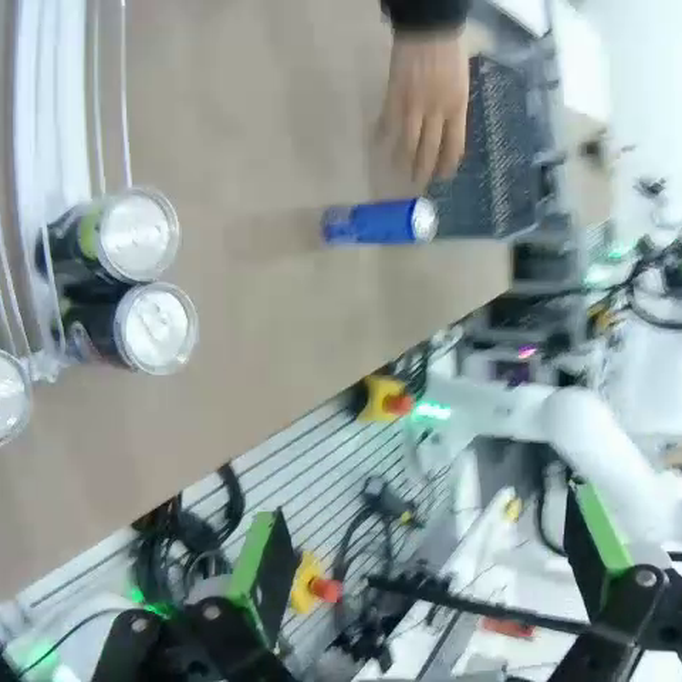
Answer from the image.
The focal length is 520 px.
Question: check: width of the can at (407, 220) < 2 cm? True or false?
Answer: false

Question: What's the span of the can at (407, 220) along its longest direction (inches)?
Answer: about 6 in

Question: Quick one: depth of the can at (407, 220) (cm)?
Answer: about 57 cm

